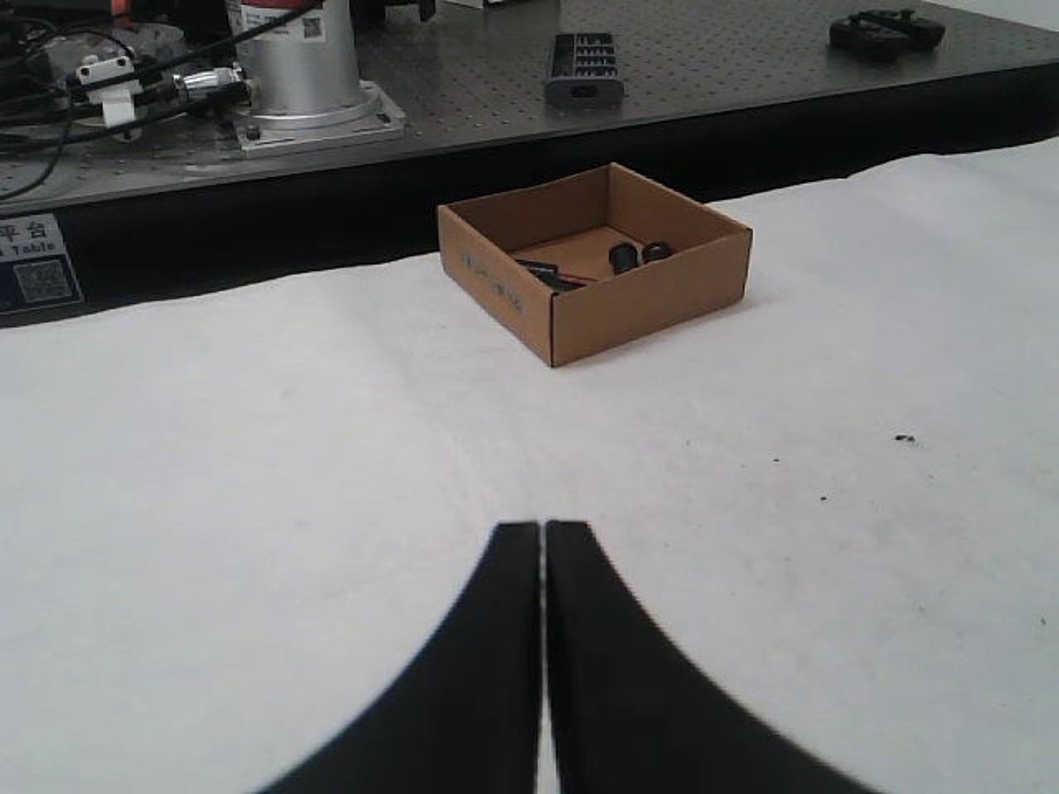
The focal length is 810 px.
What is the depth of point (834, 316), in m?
0.518
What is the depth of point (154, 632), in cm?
32.8
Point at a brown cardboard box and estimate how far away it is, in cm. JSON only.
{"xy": [568, 222], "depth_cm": 61.5}
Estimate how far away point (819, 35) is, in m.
0.901
